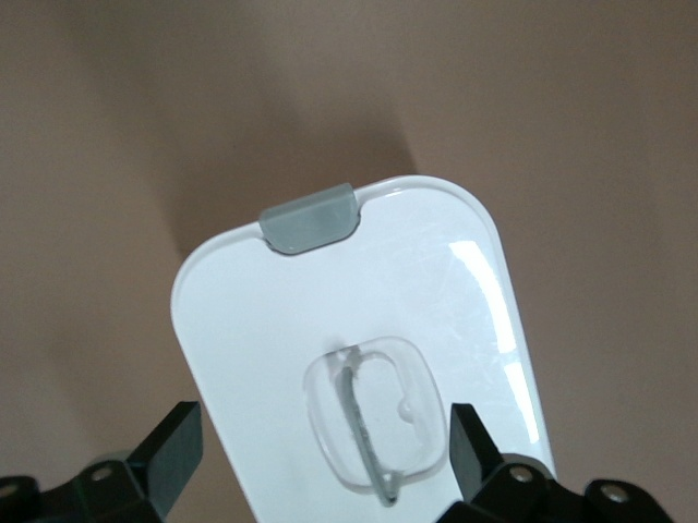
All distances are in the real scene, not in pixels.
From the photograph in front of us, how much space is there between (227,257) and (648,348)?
0.47 meters

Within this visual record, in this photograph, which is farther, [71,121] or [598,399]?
[598,399]

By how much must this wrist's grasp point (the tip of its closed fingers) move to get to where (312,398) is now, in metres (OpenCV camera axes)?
(-0.019, 0.035, 0.146)

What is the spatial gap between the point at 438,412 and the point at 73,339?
0.39m

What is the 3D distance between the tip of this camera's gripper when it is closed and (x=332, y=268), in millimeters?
136

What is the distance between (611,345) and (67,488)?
512mm

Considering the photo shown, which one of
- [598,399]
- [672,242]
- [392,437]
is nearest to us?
[392,437]

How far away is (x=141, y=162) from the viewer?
0.41 metres

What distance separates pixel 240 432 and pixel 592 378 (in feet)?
1.28

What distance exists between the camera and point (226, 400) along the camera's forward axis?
1.010 ft

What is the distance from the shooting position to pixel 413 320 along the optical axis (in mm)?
298

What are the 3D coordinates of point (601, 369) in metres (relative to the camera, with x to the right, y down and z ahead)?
(0.281, 0.117, 0.473)

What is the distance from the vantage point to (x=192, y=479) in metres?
0.49

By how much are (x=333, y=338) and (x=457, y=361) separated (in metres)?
0.09

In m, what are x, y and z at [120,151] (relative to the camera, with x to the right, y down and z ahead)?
(-0.228, -0.112, 0.412)

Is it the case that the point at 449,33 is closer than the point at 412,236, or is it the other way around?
the point at 412,236

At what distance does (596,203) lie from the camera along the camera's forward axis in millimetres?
433

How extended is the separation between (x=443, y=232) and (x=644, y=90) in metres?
0.30

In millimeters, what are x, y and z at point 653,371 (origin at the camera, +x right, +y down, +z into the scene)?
(342, 119, 475)

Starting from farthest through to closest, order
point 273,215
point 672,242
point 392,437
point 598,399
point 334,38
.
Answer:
point 598,399 > point 672,242 > point 334,38 > point 392,437 > point 273,215

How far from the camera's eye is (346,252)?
0.28m

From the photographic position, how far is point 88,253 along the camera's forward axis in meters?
0.43

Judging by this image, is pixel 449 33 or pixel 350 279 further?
pixel 449 33

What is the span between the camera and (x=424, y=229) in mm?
281

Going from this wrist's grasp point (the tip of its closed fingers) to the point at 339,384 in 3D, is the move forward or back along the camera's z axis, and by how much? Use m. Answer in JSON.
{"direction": "forward", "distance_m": 0.144}

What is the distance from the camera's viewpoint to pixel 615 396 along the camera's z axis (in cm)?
48.0

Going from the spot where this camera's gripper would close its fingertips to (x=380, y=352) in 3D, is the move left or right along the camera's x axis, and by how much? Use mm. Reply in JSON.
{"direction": "right", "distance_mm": 30}
